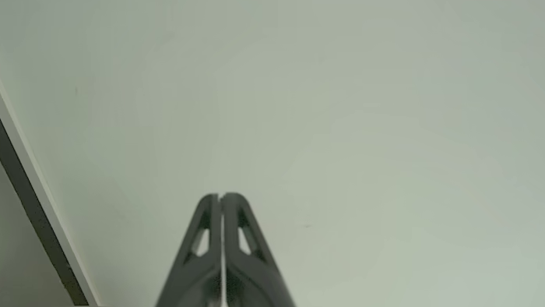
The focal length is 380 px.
How far is the point at <444, 267> from me, looking through this camera (centimeters)? No need to be exact. Don't use digits.
Ninety centimetres

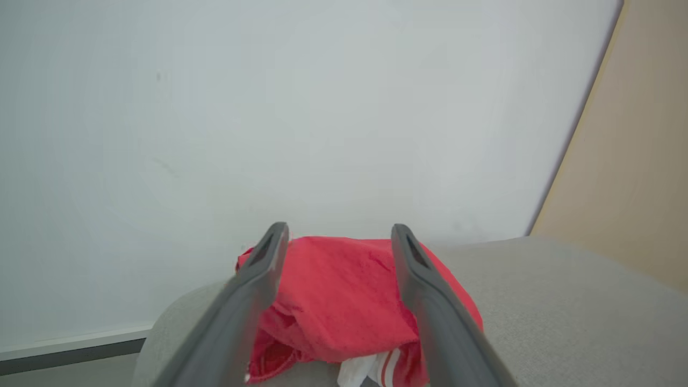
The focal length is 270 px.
How far is the point at <148, 235> from me, looking through this camera (centimeters)? No need to be exact. Don't use digits.
Fifty-one centimetres

